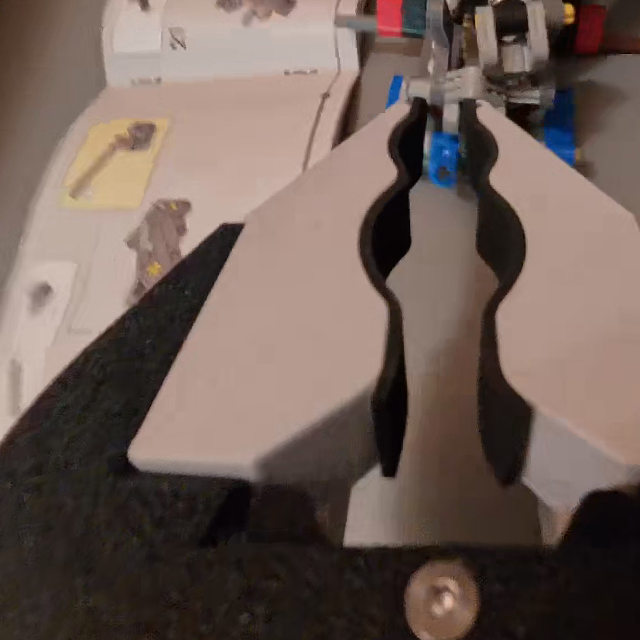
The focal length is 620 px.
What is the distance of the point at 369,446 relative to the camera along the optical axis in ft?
0.25

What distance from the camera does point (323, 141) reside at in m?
0.19

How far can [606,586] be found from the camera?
5.4 cm

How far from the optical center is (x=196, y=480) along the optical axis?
73 mm

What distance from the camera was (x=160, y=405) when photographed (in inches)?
3.10

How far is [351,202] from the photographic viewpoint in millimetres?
101
